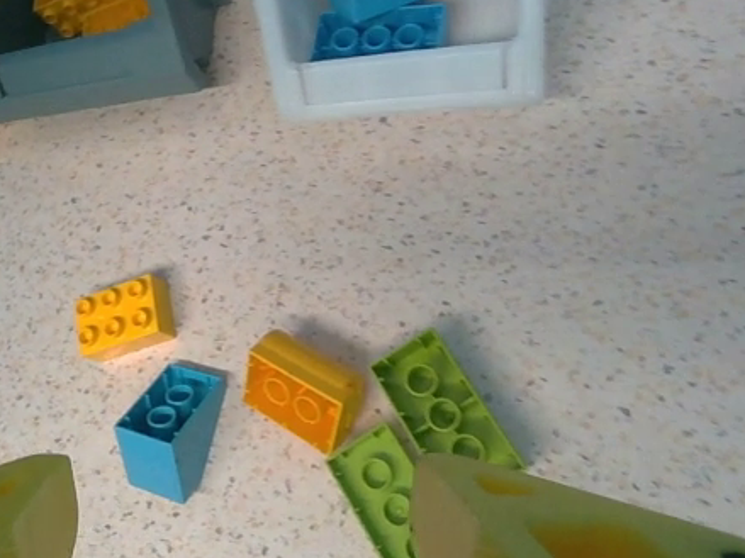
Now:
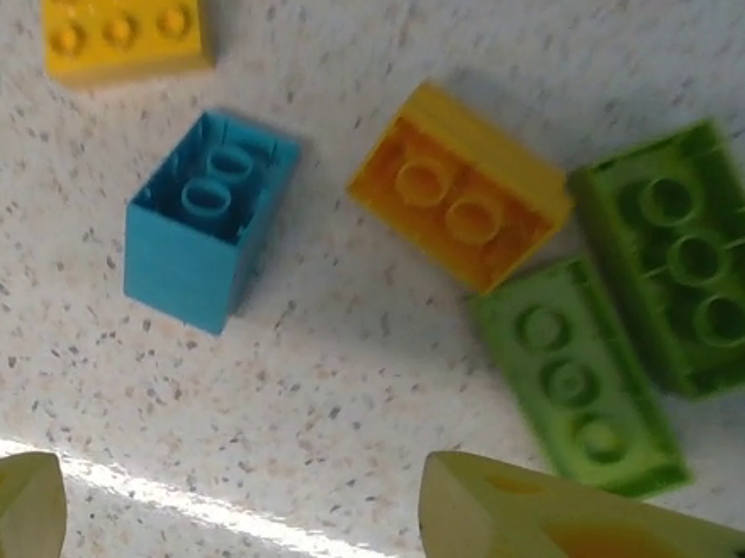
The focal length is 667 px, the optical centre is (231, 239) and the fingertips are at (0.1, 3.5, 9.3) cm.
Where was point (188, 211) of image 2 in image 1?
[151, 426]
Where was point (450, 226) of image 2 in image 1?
[298, 415]
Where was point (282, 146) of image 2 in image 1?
[212, 379]
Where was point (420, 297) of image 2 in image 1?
[307, 464]
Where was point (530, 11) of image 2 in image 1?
[347, 274]
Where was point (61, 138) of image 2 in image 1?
[96, 391]
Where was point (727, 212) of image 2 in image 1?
[454, 383]
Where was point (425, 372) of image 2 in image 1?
[316, 515]
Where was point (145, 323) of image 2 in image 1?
[148, 503]
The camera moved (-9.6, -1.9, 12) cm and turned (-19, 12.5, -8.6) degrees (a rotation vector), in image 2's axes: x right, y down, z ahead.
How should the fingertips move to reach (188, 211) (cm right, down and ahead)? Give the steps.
In image 1: (151, 426)
Lens distortion: small
Without the rotation = (151, 426) rotated by (19, -12.5, 8.6) degrees = (-10, 178)
Shift in x = -10 − 188 = -198 px
Pixels from centre = -10 − 231 = -241 px
Depth = (focal length × move right − pixels from centre × move ahead) ÷ shift = (667 × (-9.6) − (-241) × 12) ÷ (-198) = (-6403.2 − (-2892)) ÷ (-198) = -3511.2 ÷ (-198) = 17.7 cm
Right of the camera = (x − centre x) × depth ÷ focal length = (188 − 231) × 17.7 ÷ 667 = -1.1 cm
Down from the camera = (y − centre y) × depth ÷ focal length = (211 − 239) × 17.7 ÷ 667 = -0.7 cm
From the fingertips = (right, down, depth) − fingertips = (-1.1, -0.7, 17.7) − (0.1, 3.5, 9.3) = (-1.2, -4.2, 8.4) cm
Would closing now pinch that exact spot? no
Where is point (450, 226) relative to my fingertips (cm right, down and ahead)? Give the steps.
In image 1: (298, 415)
Lens distortion: small
Without the rotation = (298, 415) rotated by (19, -12.5, 8.6) degrees = (141, 187)
Shift in x = 141 − 450 = -309 px
Pixels from centre = 141 − 231 = -90 px
Depth = (focal length × move right − pixels from centre × move ahead) ÷ shift = (667 × (-9.6) − (-90) × 12) ÷ (-309) = (-6403.2 − (-1080)) ÷ (-309) = -5323.2 ÷ (-309) = 17.2 cm
Right of the camera = (x − centre x) × depth ÷ focal length = (450 − 231) × 17.2 ÷ 667 = 5.6 cm
Down from the camera = (y − centre y) × depth ÷ focal length = (226 − 239) × 17.2 ÷ 667 = -0.3 cm
From the fingertips = (right, down, depth) − fingertips = (5.6, -0.3, 17.2) − (0.1, 3.5, 9.3) = (5.5, -3.8, 7.9) cm
Would closing now pinch that exact spot? no
